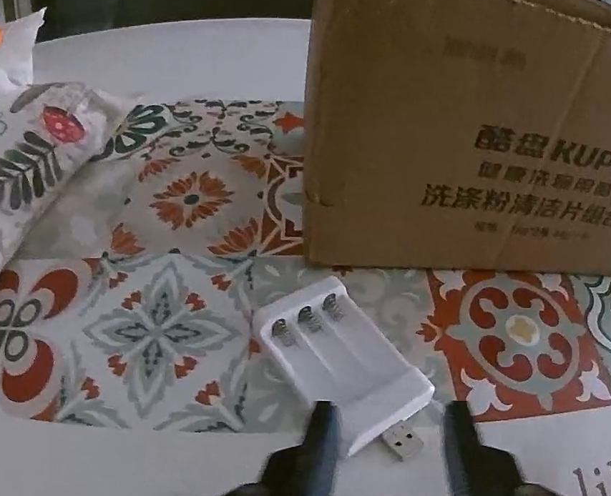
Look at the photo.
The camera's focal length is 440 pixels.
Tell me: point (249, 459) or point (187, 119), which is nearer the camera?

Point (249, 459)

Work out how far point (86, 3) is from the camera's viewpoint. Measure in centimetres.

132.5 cm

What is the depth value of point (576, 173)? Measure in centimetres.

17.7 cm

